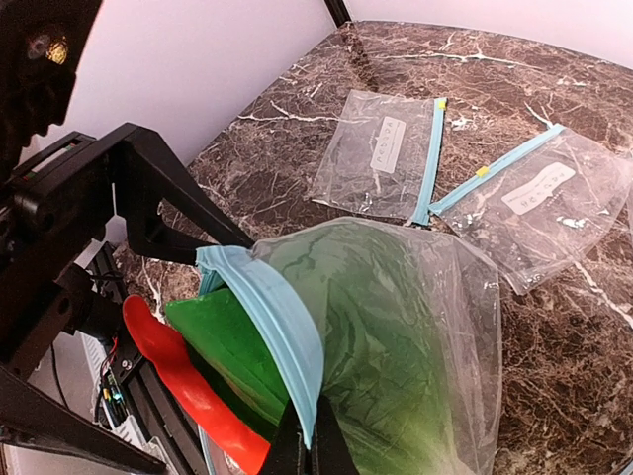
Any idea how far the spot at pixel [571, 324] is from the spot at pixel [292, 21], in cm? Straight line: 73.4 cm.
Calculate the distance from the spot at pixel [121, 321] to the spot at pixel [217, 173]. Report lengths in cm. They're about 27.4 cm apart.
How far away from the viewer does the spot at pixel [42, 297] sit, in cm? I'd estimate 10.9 cm.
